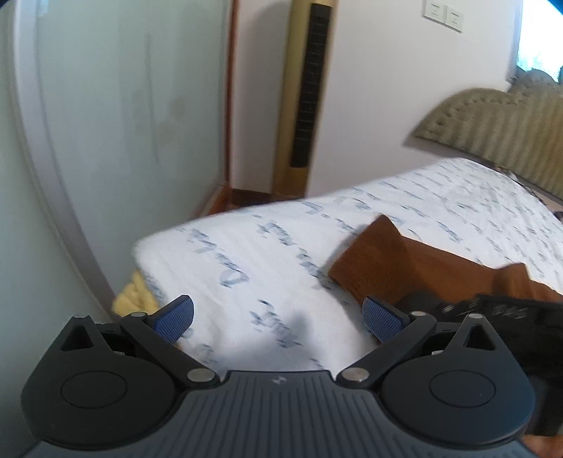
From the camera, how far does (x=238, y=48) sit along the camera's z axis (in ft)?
2.600

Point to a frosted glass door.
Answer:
(106, 123)

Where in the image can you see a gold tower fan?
[306,95]

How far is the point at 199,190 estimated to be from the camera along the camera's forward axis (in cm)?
86.9

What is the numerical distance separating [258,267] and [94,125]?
34.9 cm

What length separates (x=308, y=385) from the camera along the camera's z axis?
5.6cm

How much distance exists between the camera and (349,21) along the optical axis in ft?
2.202

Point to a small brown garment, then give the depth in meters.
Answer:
[380,264], 0.213 meters

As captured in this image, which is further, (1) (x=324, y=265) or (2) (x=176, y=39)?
(2) (x=176, y=39)

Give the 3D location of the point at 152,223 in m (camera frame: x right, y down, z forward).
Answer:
(-0.302, -0.024, 0.584)

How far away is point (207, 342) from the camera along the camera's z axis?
0.556ft

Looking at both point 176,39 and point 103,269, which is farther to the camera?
point 176,39

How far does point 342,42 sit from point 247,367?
0.981 meters

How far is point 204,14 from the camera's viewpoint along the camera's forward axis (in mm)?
531

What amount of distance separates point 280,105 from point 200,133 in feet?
0.874

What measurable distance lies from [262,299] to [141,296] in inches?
4.43

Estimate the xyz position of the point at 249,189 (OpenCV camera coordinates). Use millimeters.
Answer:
(-131, -201, 1190)

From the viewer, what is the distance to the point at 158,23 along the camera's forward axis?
0.367 metres

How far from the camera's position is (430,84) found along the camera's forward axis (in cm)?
74.8

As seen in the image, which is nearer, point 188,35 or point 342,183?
point 188,35

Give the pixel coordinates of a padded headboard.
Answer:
[500,127]
